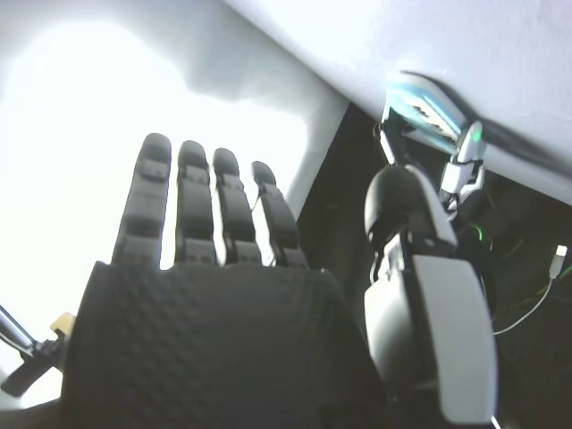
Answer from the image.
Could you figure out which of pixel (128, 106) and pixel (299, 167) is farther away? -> Pixel (299, 167)
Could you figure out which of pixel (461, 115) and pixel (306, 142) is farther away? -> Pixel (306, 142)
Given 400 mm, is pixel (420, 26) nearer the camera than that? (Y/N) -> Y
